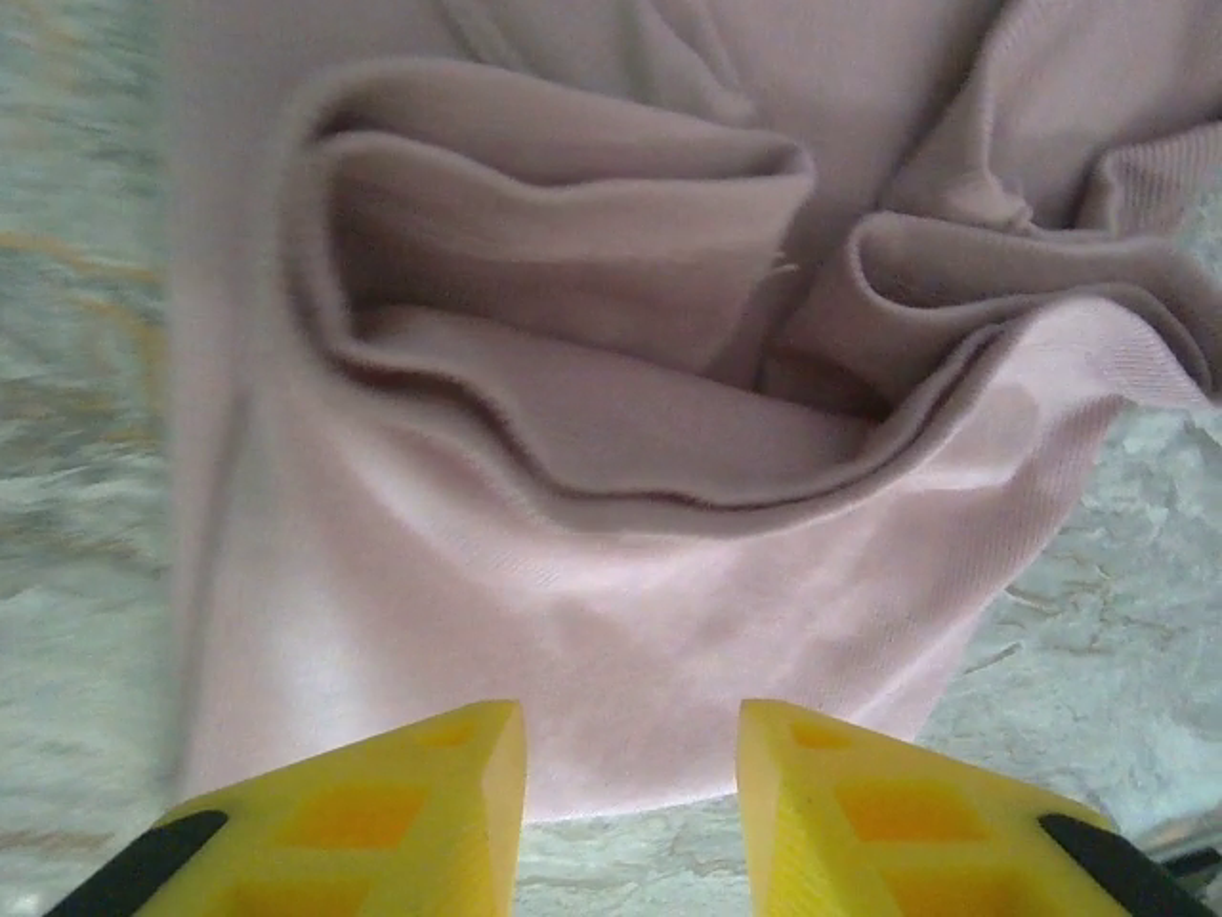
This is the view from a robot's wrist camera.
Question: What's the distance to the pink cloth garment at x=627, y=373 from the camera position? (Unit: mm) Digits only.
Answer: 130

